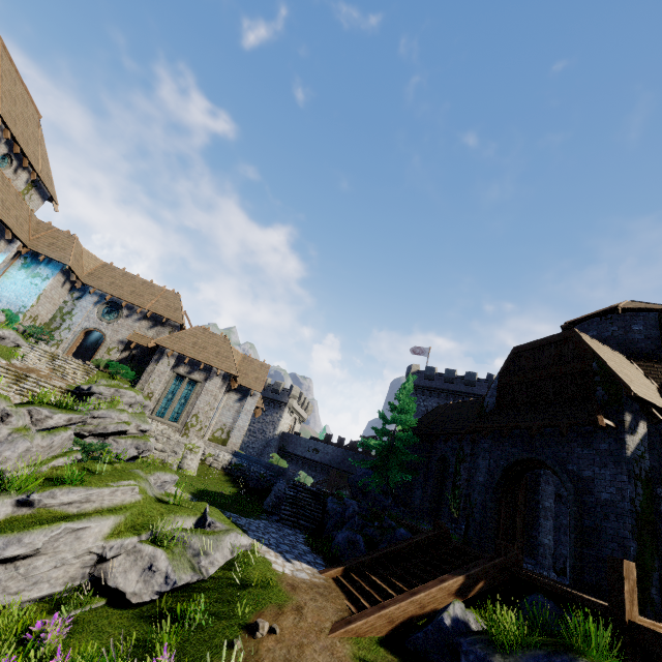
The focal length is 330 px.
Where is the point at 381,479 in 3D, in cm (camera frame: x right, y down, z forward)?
(328, 970, 2164)

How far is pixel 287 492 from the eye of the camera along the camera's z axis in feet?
64.1

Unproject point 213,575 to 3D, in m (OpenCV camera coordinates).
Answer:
(-3.16, 6.58, 8.91)

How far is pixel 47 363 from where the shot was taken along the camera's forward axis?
21828 mm

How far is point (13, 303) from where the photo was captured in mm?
23828

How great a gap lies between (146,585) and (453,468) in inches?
705

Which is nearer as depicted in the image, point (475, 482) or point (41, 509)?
point (41, 509)

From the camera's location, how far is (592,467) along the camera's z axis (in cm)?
1077

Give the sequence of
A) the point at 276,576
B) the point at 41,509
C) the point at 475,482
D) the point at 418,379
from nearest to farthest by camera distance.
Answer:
the point at 41,509 < the point at 276,576 < the point at 475,482 < the point at 418,379

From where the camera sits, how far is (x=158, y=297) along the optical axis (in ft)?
101

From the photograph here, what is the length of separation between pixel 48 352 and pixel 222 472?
1491cm

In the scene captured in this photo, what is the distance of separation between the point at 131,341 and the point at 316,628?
1077 inches

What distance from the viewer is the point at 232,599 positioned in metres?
8.08

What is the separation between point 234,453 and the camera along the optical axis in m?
26.6

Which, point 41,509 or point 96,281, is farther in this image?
point 96,281

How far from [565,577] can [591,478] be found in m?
11.4

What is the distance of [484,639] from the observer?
668 centimetres

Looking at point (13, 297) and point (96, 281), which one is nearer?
point (13, 297)

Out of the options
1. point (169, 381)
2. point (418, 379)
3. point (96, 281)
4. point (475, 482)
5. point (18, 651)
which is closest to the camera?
point (18, 651)

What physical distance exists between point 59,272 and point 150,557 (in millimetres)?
25834

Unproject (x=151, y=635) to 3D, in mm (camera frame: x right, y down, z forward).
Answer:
(-3611, 6129, 6660)

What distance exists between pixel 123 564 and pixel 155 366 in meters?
19.6

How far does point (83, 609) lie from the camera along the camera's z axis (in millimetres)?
7516
